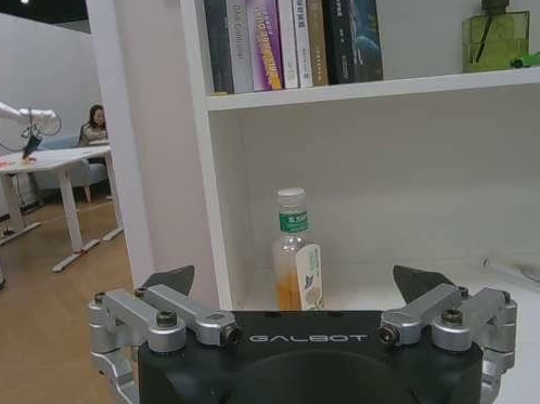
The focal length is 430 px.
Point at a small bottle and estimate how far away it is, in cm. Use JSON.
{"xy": [296, 256], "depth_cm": 59.4}
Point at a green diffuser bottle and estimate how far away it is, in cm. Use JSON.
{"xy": [496, 35], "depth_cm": 68.9}
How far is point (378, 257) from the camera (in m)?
0.83
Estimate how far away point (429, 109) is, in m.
0.76
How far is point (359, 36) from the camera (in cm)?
63.2
